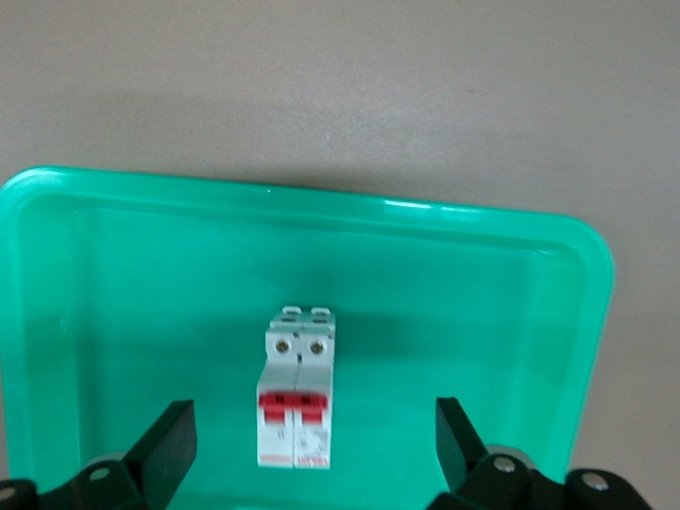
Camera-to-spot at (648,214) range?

Roughly 0.241 metres from the viewpoint.

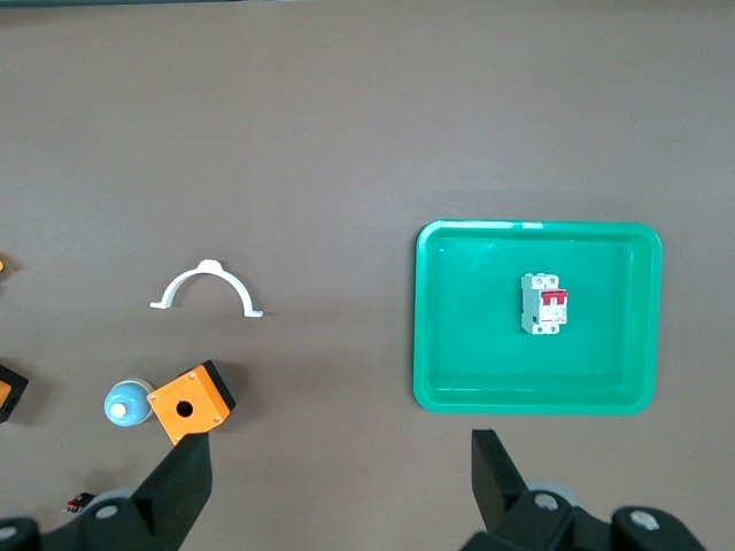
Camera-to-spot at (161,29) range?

Roughly 0.601 metres from the viewpoint.

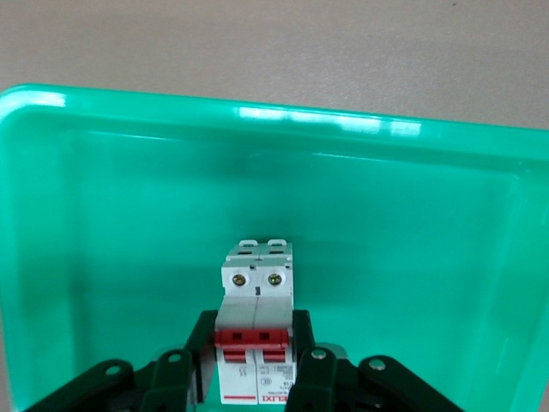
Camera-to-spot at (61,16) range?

Roughly 0.189 metres from the viewpoint.

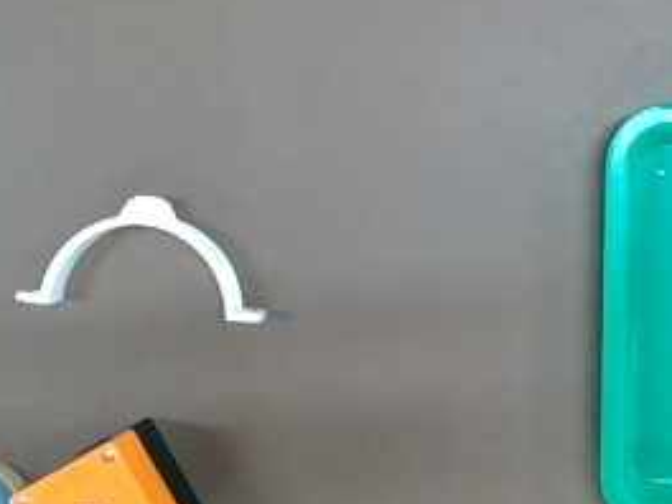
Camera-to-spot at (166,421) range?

Roughly 0.660 metres from the viewpoint.

